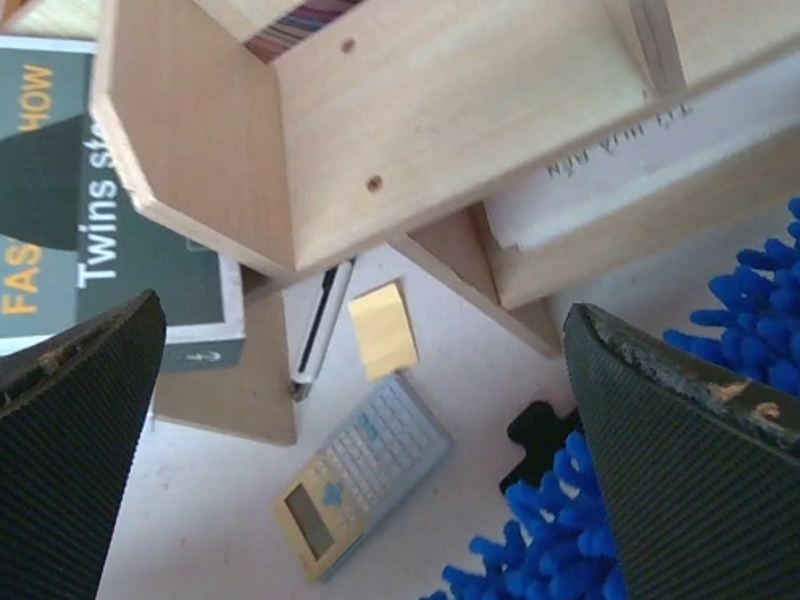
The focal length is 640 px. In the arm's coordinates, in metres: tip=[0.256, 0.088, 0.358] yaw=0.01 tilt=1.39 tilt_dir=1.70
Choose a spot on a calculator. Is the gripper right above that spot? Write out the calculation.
Calculator: pixel (392, 441)
Where the gripper would land: (523, 403)
Offset right in the picture ≈ -0.191 m
Offset up in the picture ≈ 0.039 m (as if seen from straight overhead; perspective puts the point's pixel below the landing spot)
Picture right, in the arm's axes = (cos(yaw), sin(yaw)) = (cos(0.01), sin(0.01)) = (1.000, 0.010)
Picture up, in the arm's axes = (-sin(yaw), cos(yaw)) = (-0.010, 1.000)
Move = offset right × picture right + offset up × picture up = -0.191 × (1.000, 0.010) + 0.039 × (-0.010, 1.000) = (-0.191, 0.037) m
Target = tip + move = (0.256, 0.088) + (-0.191, 0.037) = (0.065, 0.125) m
Distance to move = √((-0.191)² + 0.037²) = 0.195 m
Lined up (within 0.02 m)? 0.195 ≥ 0.02, so no
